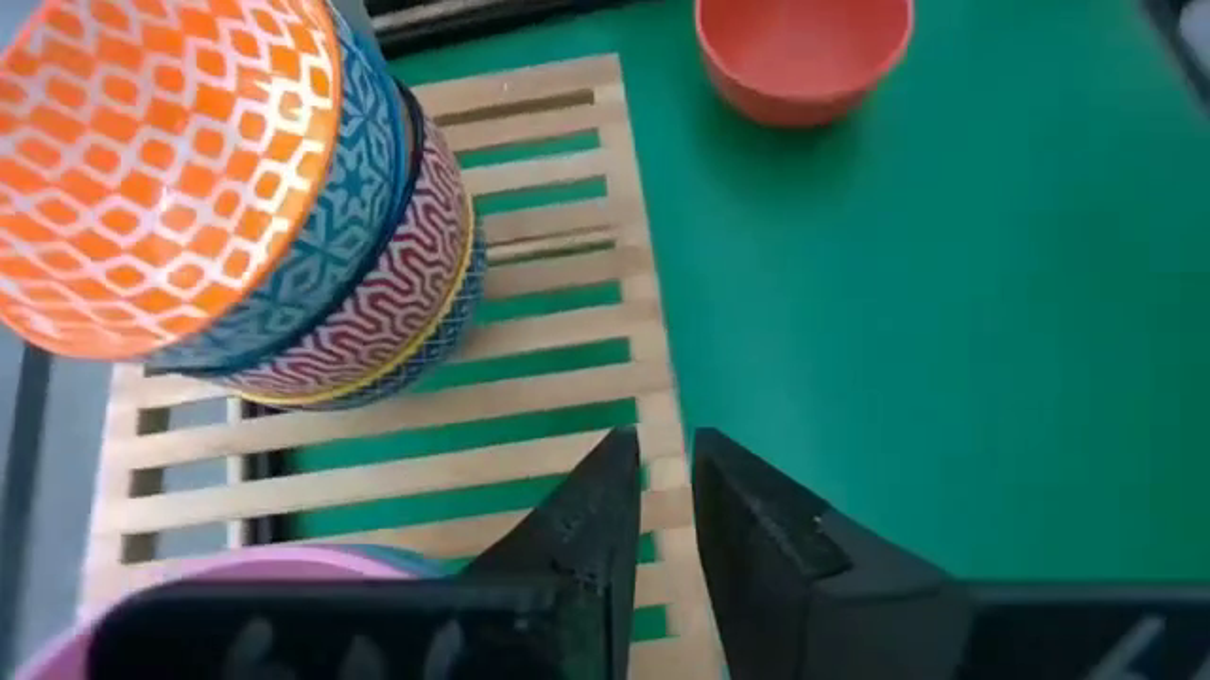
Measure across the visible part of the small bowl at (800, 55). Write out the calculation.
True span ≈ 12.7 cm
Edges: (706, 63), (897, 63)
Span in pixels = 897 - 706 = 191 px
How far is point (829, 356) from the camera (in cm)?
42.4
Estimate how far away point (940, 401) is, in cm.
40.8
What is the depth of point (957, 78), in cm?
48.2
